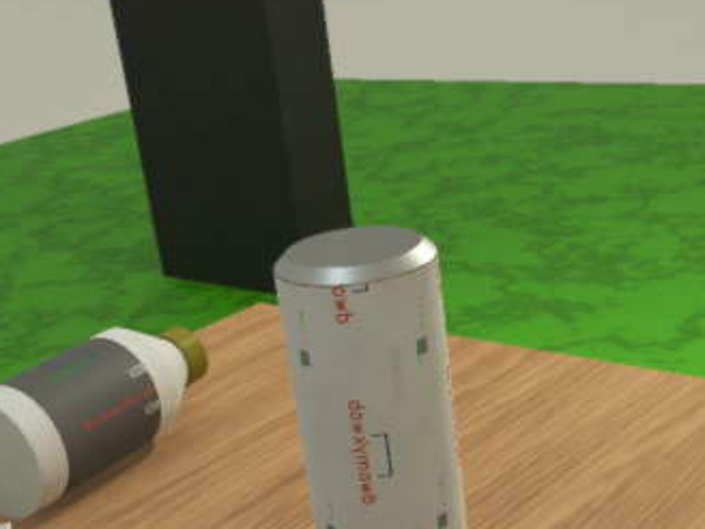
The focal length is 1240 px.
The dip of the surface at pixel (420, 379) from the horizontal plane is 90 degrees.
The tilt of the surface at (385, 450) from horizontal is 90 degrees.
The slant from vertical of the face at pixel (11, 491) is 0 degrees.
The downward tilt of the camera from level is 17 degrees.
